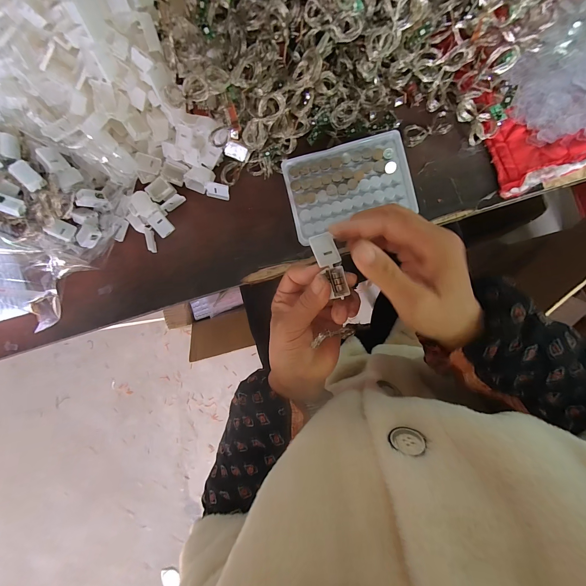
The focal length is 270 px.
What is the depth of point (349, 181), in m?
0.291
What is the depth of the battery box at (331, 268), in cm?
22.3
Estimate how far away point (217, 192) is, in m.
0.322
